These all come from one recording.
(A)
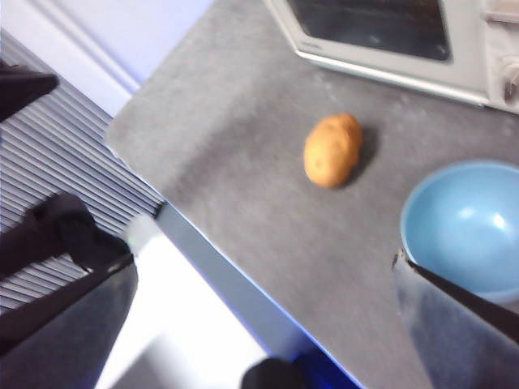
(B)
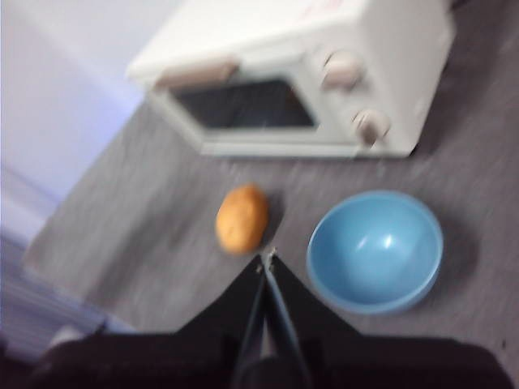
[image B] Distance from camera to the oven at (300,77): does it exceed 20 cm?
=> Yes.
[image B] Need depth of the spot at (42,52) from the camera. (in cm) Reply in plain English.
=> 105.4 cm or so.
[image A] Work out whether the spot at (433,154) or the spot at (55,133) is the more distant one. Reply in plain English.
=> The spot at (55,133) is deeper.
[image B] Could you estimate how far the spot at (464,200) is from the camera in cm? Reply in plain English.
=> 37.4 cm, roughly.
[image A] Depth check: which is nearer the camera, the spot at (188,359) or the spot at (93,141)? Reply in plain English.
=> The spot at (188,359) is in front.
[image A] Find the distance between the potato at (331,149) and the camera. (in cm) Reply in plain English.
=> The camera is 42.5 cm from the potato at (331,149).
